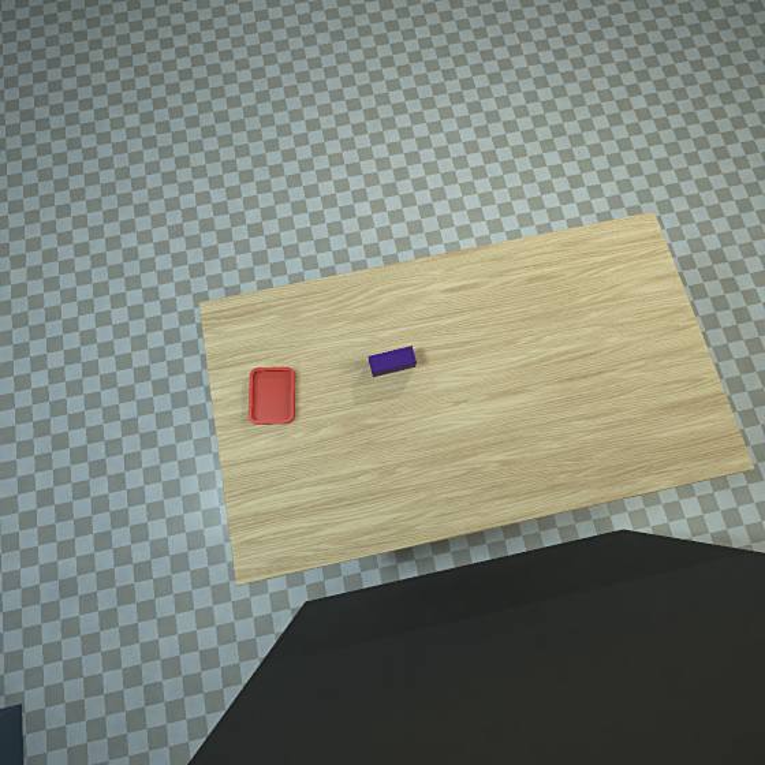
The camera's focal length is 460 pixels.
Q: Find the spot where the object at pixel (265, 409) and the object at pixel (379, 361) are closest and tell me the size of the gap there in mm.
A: 149 millimeters.
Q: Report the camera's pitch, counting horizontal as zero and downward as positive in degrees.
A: 77 deg.
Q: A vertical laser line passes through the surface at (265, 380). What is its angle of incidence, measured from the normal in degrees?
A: 0 deg.
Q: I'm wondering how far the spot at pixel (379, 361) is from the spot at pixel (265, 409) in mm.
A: 241 millimeters.
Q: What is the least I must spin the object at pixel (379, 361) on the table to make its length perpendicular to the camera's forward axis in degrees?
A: 14 deg.
